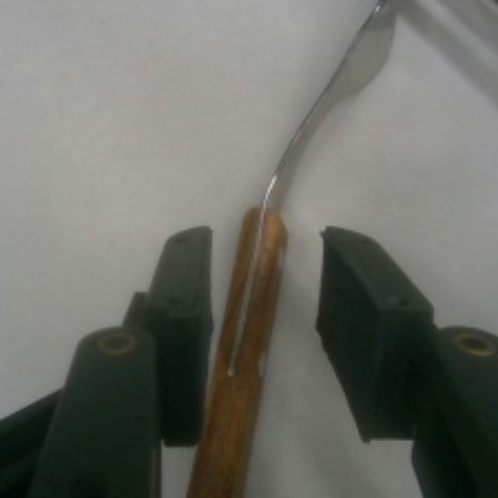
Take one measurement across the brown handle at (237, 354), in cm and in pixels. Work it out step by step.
True span ≈ 1.1 cm
Edges: (218, 351), (264, 359)
Span in pixels = √((264 − 218)² + (359 − 351)²) = 47 px
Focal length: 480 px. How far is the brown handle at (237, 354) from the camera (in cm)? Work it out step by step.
Depth = focal length × true span ÷ span in pixels = 480 × 1.1 ÷ 47 = 11.2 cm
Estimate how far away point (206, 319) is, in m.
0.077
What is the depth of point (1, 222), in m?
0.138
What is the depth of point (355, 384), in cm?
8.2
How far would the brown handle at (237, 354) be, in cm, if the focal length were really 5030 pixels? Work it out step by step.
Depth = focal length × true span ÷ span in pixels = 5030 × 1.1 ÷ 47 = 117.7 cm
